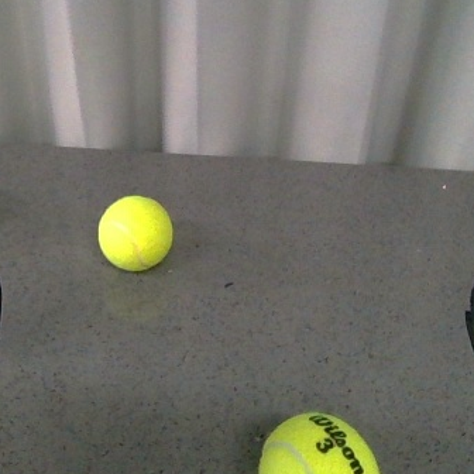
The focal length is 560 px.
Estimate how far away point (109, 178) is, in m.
0.661
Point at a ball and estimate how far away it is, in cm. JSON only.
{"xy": [315, 452], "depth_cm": 30.4}
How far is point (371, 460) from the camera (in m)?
0.309
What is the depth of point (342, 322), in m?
0.468
